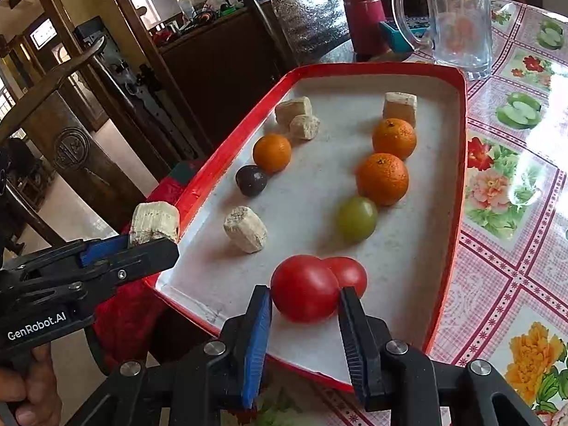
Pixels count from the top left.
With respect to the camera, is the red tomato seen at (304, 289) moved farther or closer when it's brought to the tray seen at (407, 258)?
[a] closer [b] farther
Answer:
[b]
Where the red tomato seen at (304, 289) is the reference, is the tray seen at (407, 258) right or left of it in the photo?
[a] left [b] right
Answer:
[b]
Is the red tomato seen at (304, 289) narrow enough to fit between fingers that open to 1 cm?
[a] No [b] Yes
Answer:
[a]
